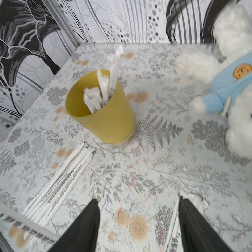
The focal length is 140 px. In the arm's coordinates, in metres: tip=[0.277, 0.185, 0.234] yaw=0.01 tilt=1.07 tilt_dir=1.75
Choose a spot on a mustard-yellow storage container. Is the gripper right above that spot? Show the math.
Mustard-yellow storage container: pixel (101, 117)
Going straight down, the gripper lands at: (173, 219)
Gap right in the image ≈ -0.098 m
Gap up in the image ≈ 0.141 m
Image right, in the arm's axes = (cos(yaw), sin(yaw)) = (cos(0.01), sin(0.01)) = (1.000, 0.010)
Image up, in the arm's axes = (-sin(yaw), cos(yaw)) = (-0.010, 1.000)
Move = gap right × image right + gap up × image up = -0.098 × (1.000, 0.010) + 0.141 × (-0.010, 1.000) = (-0.099, 0.140) m
Target = tip + move = (0.277, 0.185) + (-0.099, 0.140) = (0.178, 0.325) m
Length of the move = √((-0.099)² + 0.140²) = 0.171 m
Lined up (within 0.02 m)? 0.171 ≥ 0.02, so no
